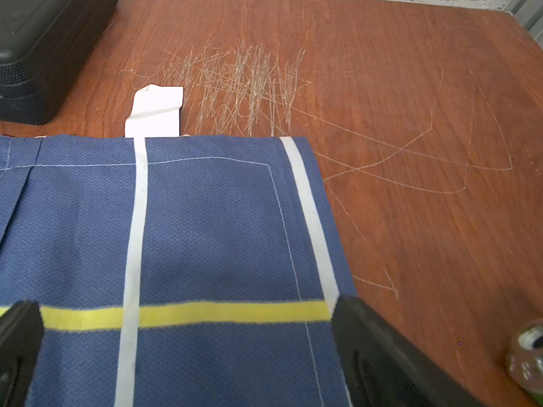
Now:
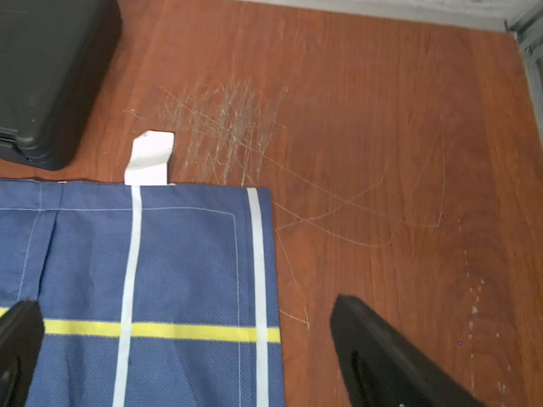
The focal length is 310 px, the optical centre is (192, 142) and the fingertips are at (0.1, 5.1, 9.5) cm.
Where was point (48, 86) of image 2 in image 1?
[36, 7]
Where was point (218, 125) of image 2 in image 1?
[233, 81]
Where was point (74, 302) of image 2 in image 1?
[49, 280]
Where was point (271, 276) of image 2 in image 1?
[331, 233]
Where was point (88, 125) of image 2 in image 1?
[78, 81]
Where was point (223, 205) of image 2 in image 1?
[253, 155]
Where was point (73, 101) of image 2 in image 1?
[64, 35]
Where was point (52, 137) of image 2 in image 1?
[36, 59]
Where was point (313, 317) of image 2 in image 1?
[400, 281]
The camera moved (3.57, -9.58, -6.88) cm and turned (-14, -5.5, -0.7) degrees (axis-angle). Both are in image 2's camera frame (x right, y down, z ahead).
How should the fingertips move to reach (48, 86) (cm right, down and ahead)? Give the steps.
In image 1: (36, 7)
Lens distortion: small
With the camera's turn undone = (36, 7) rotated by (14, 5.5, 0.7) degrees = (54, -89)
Parallax in y = -89 - 86 = -175 px
Pixels from centre = -89 - 142 = -231 px
Depth = (focal length * move down - pixels from centre * move ahead) / parallax = (310 * (-9.58) - (-231) * (-6.88)) / (-175) = (-2969.8 - 1589.28) / (-175) = -4559.08 / (-175) = 26.1 cm
Right of the camera ~ -12.1 cm
Down from the camera ~ -4.4 cm
From the fingertips = (right, down, depth) - fingertips = (-12.1, -4.4, 26.1) - (0.1, 5.1, 9.5) = (-12.2, -9.5, 16.6) cm
Between the fingers? no
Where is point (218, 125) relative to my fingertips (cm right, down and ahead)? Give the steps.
In image 1: (233, 81)
Lens distortion: small
With the camera's turn undone = (233, 81) rotated by (14, 5.5, 0.7) degrees = (270, -5)
Parallax in y = -5 - 125 = -130 px
Pixels from centre = -5 - 142 = -147 px
Depth = (focal length * move down - pixels from centre * move ahead) / parallax = (310 * (-9.58) - (-147) * (-6.88)) / (-130) = (-2969.8 - 1011.36) / (-130) = -3981.16 / (-130) = 30.6 cm
Right of the camera = (x - centre x) * depth / focal length = (218 - 192) * 30.6 / 310 = 2.6 cm
Down from the camera = (y - centre y) * depth / focal length = (125 - 142) * 30.6 / 310 = -1.7 cm
From the fingertips = (right, down, depth) - fingertips = (2.6, -1.7, 30.6) - (0.1, 5.1, 9.5) = (2.5, -6.8, 21.1) cm
Between the fingers? no
